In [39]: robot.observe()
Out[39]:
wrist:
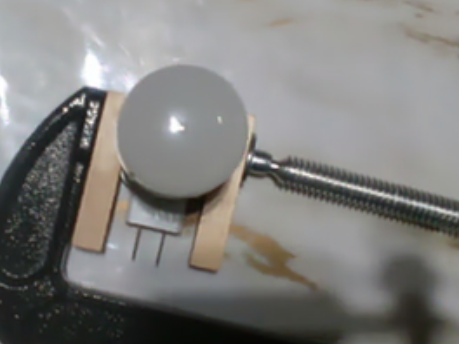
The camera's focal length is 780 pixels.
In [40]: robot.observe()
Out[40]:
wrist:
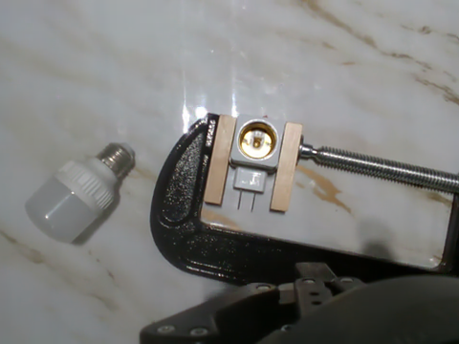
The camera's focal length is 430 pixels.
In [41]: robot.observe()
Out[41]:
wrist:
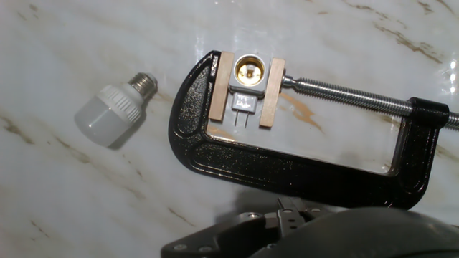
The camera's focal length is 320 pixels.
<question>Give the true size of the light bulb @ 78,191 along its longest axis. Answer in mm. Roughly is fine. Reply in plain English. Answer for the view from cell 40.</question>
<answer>Probably 97 mm.</answer>
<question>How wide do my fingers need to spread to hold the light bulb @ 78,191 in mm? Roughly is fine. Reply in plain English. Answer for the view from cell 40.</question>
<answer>roughly 46 mm</answer>
